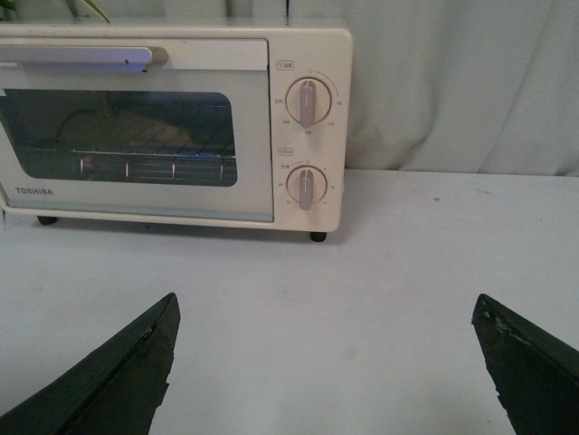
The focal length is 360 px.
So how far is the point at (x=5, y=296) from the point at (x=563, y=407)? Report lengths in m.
0.385 m.
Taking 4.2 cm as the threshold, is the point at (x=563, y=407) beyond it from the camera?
Yes.
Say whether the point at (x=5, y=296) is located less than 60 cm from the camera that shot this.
Yes.
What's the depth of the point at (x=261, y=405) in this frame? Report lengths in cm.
23.0 cm.
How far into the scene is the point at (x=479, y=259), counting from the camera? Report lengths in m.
0.365 m.
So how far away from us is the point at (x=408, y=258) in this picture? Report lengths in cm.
36.3 cm.
